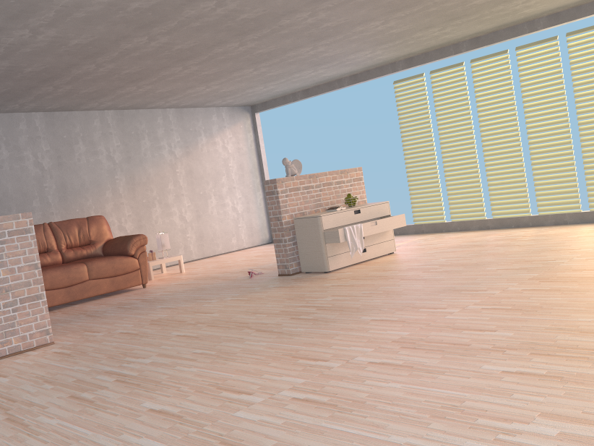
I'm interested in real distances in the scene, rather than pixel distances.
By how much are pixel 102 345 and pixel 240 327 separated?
1.04m

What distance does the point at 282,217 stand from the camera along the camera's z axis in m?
6.88

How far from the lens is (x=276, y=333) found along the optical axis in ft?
14.0

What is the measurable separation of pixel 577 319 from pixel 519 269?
5.73 ft

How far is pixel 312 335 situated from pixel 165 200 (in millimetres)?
6529

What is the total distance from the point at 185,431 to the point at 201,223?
796 cm

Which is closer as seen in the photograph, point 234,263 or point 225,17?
point 225,17

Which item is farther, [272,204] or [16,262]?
[272,204]

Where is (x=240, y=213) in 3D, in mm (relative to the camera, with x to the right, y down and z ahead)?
(-964, -163, 11113)

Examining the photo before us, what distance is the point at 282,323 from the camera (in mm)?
4553

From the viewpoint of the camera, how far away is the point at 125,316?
5.94 meters

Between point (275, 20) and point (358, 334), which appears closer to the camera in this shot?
point (358, 334)

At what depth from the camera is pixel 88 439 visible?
2.82 meters

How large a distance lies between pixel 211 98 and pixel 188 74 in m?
2.15

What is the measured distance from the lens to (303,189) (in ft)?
23.3

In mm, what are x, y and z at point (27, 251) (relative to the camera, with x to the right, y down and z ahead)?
(-2091, 217, 5078)

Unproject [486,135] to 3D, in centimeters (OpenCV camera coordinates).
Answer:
(245, -113, 815)

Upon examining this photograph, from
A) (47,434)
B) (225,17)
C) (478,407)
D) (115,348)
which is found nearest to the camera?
(478,407)

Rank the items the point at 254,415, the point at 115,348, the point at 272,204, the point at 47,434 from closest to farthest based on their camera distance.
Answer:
the point at 254,415 → the point at 47,434 → the point at 115,348 → the point at 272,204

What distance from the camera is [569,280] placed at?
4438mm

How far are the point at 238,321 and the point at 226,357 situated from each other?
3.41ft

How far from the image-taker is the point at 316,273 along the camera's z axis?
6.77 m

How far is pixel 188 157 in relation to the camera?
10466mm
